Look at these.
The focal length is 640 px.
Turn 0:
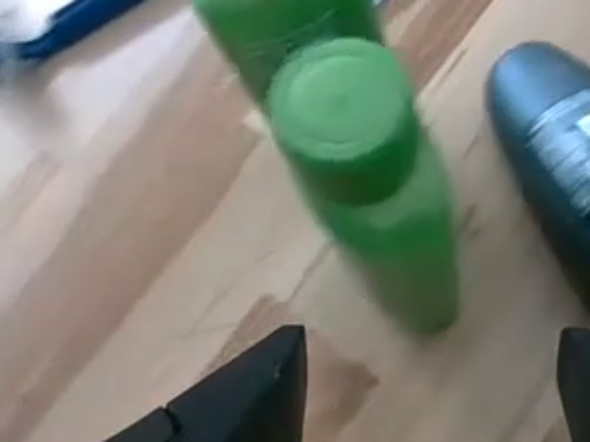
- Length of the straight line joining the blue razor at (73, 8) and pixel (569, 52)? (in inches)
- 6.8 inches
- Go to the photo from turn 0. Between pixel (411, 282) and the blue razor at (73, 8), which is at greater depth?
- the blue razor at (73, 8)
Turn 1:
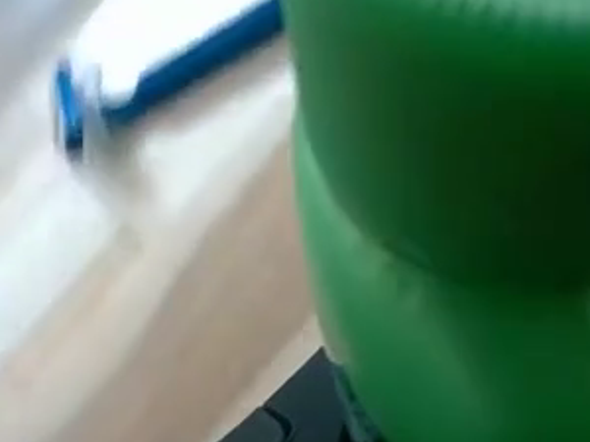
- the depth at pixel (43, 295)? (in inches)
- 8.0 inches
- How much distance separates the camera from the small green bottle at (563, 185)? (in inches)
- 1.7 inches
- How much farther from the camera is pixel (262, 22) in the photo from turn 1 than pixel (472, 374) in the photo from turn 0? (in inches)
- 1.8 inches
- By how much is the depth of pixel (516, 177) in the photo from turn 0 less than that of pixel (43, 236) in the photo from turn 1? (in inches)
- 1.5 inches
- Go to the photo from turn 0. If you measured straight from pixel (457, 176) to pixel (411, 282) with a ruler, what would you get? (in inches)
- 2.7 inches
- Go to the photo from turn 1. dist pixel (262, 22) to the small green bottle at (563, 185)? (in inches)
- 7.2 inches
